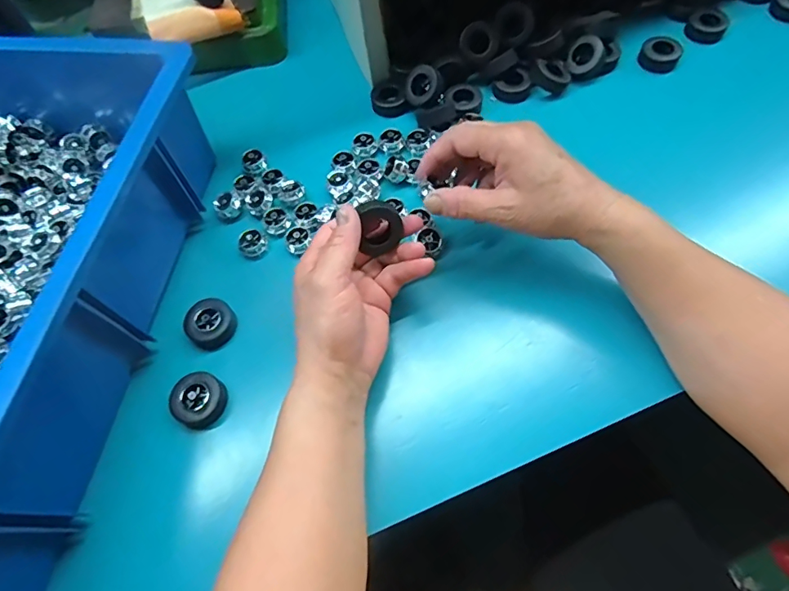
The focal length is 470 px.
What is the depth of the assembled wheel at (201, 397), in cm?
33.8
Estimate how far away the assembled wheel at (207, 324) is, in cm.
36.6
